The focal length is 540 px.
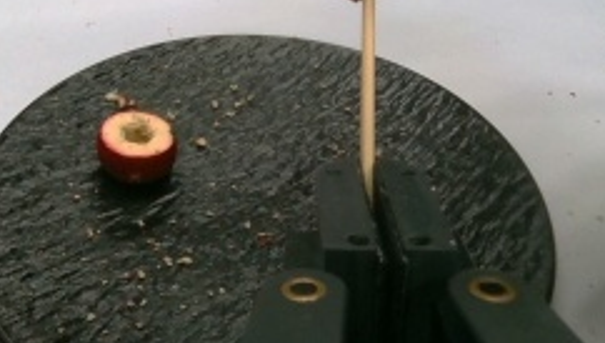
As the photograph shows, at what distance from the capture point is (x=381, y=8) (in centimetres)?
38.0

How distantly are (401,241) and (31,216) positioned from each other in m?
0.15

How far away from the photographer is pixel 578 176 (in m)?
0.26

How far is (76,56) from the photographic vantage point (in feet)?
0.95

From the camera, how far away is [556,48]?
362mm

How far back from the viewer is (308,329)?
2.48 inches

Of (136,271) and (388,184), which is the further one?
(136,271)

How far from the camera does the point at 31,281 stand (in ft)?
0.54

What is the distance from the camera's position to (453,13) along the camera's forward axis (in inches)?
15.25

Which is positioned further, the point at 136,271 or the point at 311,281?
the point at 136,271

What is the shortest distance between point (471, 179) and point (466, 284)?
0.535ft

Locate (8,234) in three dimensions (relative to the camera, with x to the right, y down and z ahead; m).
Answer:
(-0.094, 0.020, 0.174)

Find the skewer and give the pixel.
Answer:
[368, 86]

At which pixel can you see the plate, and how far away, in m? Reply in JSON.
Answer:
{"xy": [53, 286], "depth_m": 0.165}

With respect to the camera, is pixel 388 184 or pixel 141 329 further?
pixel 141 329

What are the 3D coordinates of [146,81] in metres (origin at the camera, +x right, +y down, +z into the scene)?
(-0.071, -0.041, 0.249)

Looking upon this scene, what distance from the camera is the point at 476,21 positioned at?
0.38 m

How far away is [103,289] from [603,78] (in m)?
0.32

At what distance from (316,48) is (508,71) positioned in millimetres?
130
